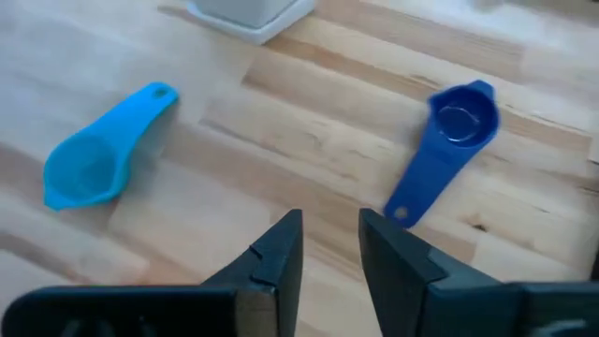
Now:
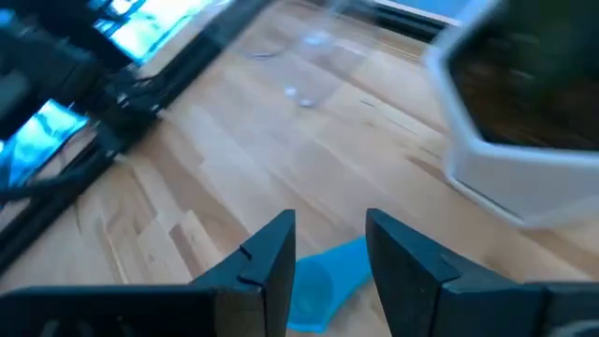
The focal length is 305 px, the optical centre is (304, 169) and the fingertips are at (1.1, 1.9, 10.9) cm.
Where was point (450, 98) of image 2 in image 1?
out of view
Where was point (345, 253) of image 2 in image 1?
[119, 114]
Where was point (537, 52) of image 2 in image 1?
out of view
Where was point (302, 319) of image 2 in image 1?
[83, 193]
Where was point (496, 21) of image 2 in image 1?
out of view
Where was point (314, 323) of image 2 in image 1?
[101, 192]
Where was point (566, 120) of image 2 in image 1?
out of view
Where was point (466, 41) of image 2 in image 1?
out of view
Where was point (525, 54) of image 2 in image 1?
out of view
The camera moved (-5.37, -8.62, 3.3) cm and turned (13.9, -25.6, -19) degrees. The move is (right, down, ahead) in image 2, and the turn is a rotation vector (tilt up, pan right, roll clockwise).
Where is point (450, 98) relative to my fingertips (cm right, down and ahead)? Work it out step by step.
Same point in image 1: out of view, so can't triangulate
Depth by eye ≈ 18.0 cm
Right of the camera = (x - centre x) × depth / focal length = (450 - 304) × 18.0 / 305 = 8.6 cm
Down from the camera = (y - centre y) × depth / focal length = (98 - 169) × 18.0 / 305 = -4.2 cm
From the fingertips = (right, down, depth) - fingertips = (8.6, -4.2, 18.0) - (1.1, 1.9, 10.9) = (7.5, -6.1, 7.1) cm
Between the fingers? no
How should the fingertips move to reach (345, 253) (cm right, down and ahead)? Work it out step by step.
Same point in image 1: (119, 114)
Lens distortion: small
Without the rotation = (119, 114) rotated by (-13.9, 25.6, 19) degrees = (286, 163)
Parallax in y = 163 - 253 = -90 px
Pixels from centre = 163 - 169 = -6 px
Depth = (focal length × move down - pixels from centre × move ahead) / parallax = (305 × (-8.62) - (-6) × 3.3) / (-90) = (-2629.1 - (-19.8)) / (-90) = -2609.3 / (-90) = 29.0 cm
Right of the camera = (x - centre x) × depth / focal length = (345 - 304) × 29.0 / 305 = 3.9 cm
Down from the camera = (y - centre y) × depth / focal length = (253 - 169) × 29.0 / 305 = 8.0 cm
From the fingertips = (right, down, depth) - fingertips = (3.9, 8.0, 29.0) - (1.1, 1.9, 10.9) = (2.8, 6.1, 18.1) cm
Between the fingers? no
